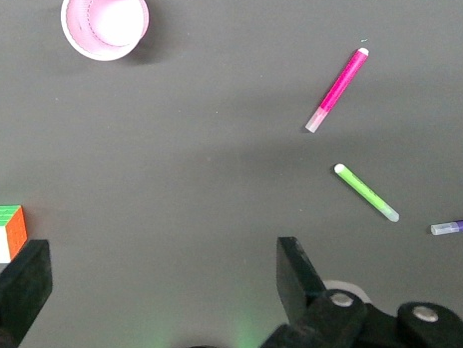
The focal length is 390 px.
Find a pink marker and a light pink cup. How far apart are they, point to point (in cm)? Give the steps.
Pink marker: at (360, 57), depth ~ 52.1 cm
Light pink cup: at (103, 12), depth ~ 50.2 cm
Offset across the image ~ 34.8 cm
Depth offset = 52.1 - 50.2 = 1.9 cm
Straight-line distance = sqrt(offset across the image**2 + depth offset**2) = sqrt(34.8**2 + 1.9**2) = 34.9 cm
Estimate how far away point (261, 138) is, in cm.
55.8
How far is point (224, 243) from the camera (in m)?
0.60
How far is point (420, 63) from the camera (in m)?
0.53
